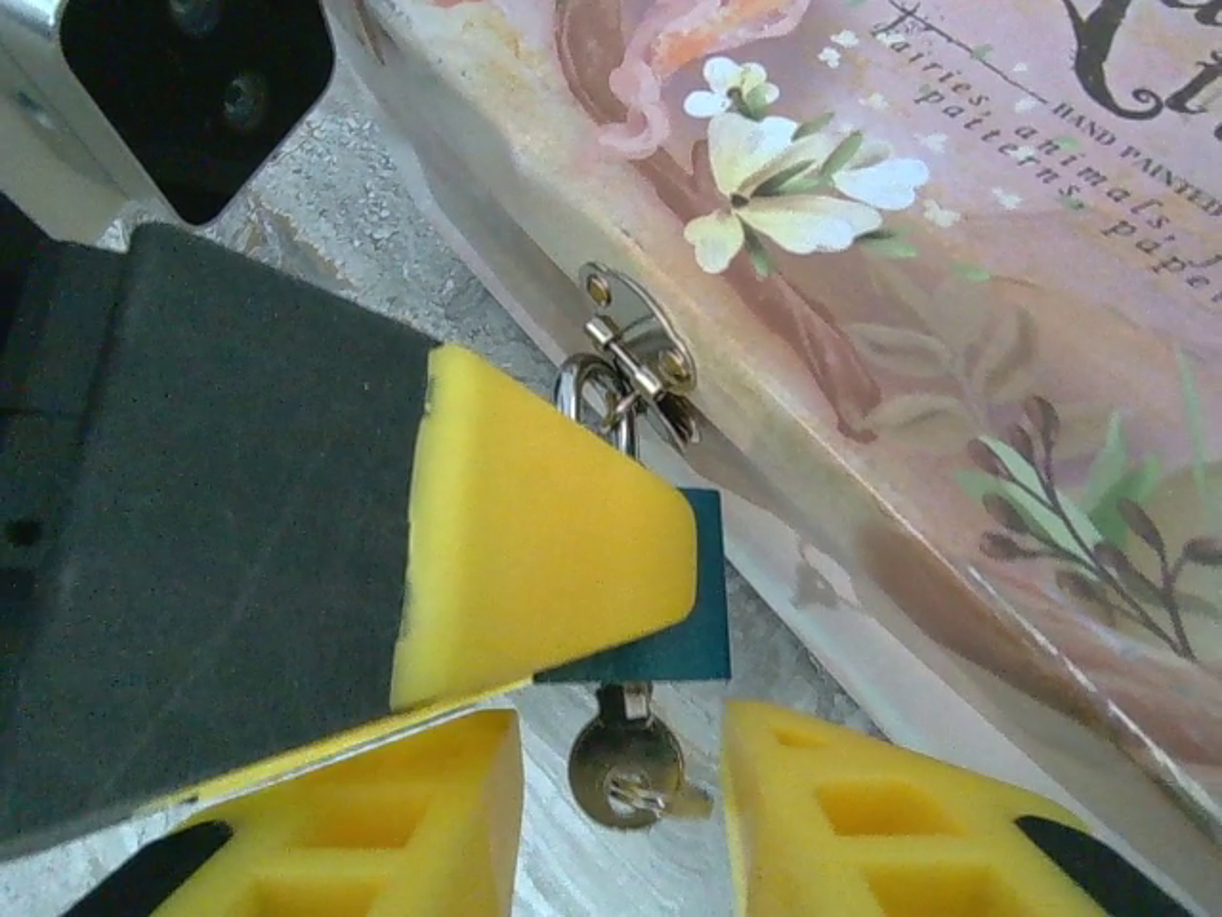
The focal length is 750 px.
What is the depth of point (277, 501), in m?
0.068
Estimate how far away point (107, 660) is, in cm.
6.3
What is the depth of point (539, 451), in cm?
7.7
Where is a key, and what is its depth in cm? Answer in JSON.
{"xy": [625, 759], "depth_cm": 9.0}
